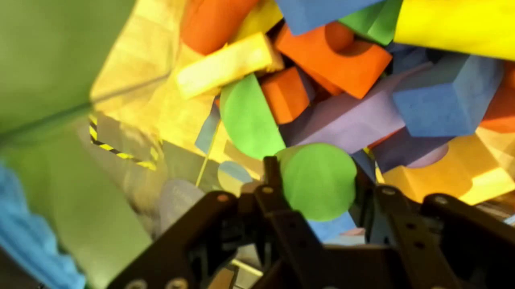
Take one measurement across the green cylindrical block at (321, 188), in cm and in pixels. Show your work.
True size ~ 3.8 cm
Opposite edges: (311, 143), (329, 220)
Size in pixels = sqrt((329 - 311)**2 + (220 - 143)**2) = 79 px
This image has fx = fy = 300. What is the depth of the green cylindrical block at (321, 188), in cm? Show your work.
Depth = focal length * true size / size in pixels = 300 * 3.8 / 79 = 14.4 cm
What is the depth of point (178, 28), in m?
0.339
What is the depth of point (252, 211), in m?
0.118
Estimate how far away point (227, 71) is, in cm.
20.8
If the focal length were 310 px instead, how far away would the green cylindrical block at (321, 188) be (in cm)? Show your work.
Depth = focal length * true size / size in pixels = 310 * 3.8 / 79 = 14.9 cm
